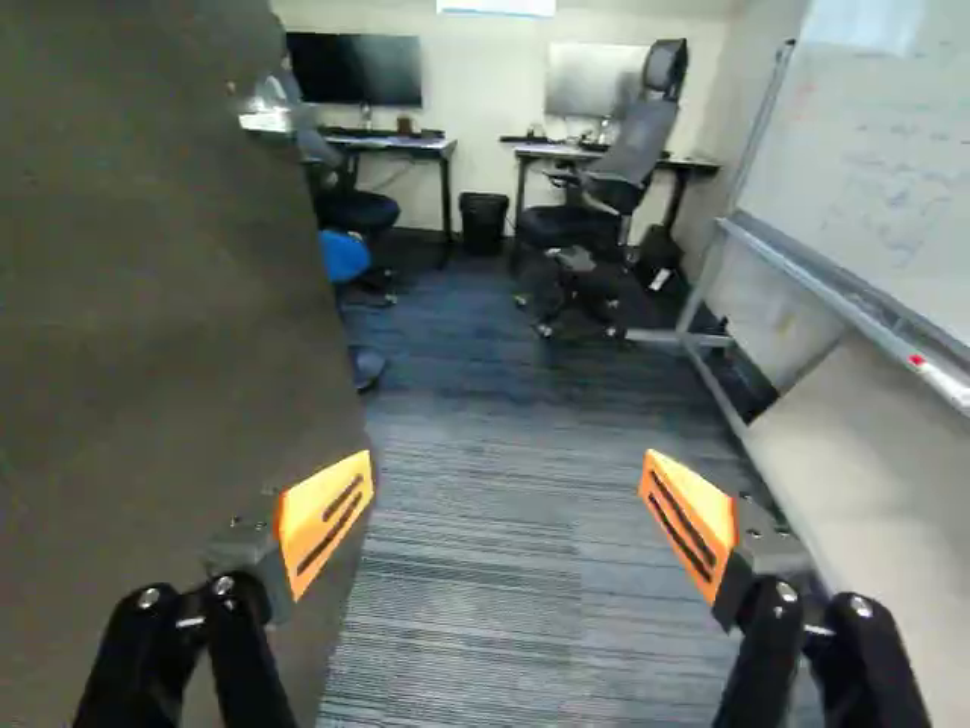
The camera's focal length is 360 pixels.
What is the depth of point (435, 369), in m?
1.69
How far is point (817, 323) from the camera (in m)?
1.34
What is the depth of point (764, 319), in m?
1.64
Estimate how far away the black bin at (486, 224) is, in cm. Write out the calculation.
Physical size ≈ 31.2 cm
Opposite edges: (463, 224), (503, 224)
Size in pixels = 503 − 463 = 40 px
Distance = focal length × physical size / size in pixels = 360 × 31.2 / 40 = 280.8 cm
